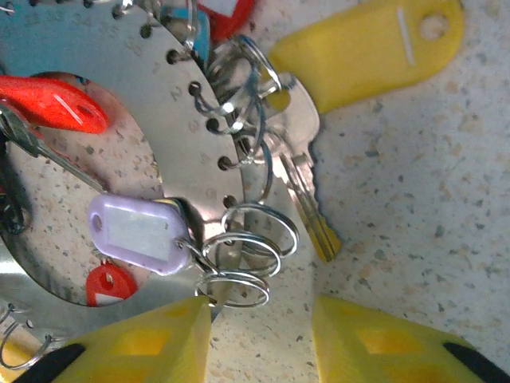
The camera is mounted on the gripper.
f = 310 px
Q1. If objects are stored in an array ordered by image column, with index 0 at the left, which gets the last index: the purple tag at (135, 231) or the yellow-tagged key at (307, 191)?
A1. The yellow-tagged key.

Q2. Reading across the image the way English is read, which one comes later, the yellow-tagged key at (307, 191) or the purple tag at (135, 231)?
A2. The yellow-tagged key.

